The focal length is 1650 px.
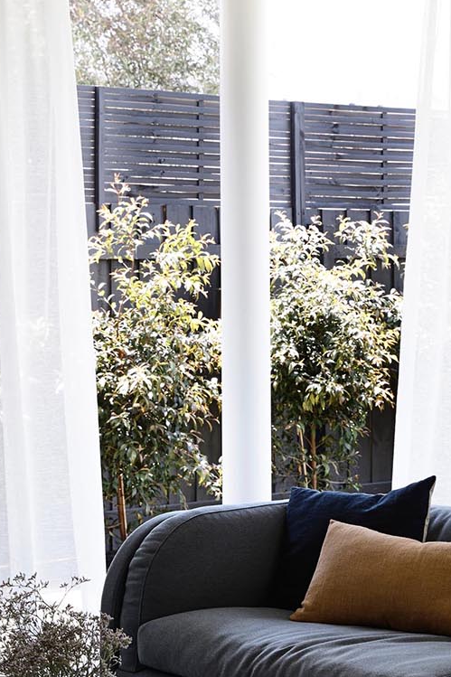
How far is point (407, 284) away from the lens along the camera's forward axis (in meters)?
5.59

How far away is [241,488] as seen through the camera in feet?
19.4

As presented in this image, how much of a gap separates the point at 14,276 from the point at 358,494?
1.40 m

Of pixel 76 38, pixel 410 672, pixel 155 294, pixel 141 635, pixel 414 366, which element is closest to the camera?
pixel 410 672

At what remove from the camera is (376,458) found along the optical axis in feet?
24.0

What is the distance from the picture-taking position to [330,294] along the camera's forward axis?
274 inches

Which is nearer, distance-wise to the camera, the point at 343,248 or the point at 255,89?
the point at 255,89

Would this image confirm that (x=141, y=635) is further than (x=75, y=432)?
No

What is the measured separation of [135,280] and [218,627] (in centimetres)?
252

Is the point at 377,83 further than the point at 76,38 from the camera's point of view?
No

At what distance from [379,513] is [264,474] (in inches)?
49.6

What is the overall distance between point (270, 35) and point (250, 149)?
147cm

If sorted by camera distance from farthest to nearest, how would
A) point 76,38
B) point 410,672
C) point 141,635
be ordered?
1. point 76,38
2. point 141,635
3. point 410,672

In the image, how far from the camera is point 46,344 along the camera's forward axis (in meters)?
5.55

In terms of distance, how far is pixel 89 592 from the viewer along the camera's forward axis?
18.7 feet

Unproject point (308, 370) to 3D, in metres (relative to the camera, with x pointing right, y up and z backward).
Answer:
(0.35, -0.13, -6.92)

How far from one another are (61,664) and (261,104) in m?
3.03

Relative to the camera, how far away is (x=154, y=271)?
683cm

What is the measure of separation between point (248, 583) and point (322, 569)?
0.29m

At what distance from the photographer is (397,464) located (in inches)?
221

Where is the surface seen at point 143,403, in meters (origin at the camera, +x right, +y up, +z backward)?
(-0.32, -0.26, -6.55)

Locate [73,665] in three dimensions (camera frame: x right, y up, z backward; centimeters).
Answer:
(-30, -66, -339)

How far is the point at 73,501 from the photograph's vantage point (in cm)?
558
